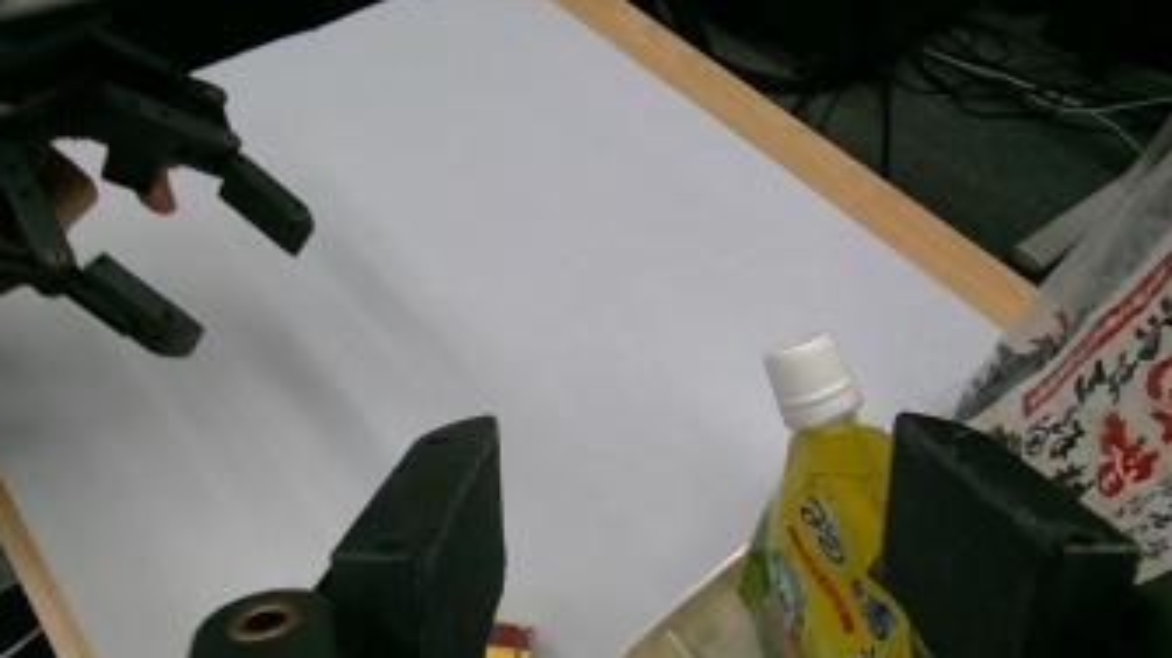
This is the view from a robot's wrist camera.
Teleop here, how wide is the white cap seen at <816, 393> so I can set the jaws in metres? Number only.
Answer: 0.019
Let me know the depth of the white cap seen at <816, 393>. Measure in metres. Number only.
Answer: 0.195
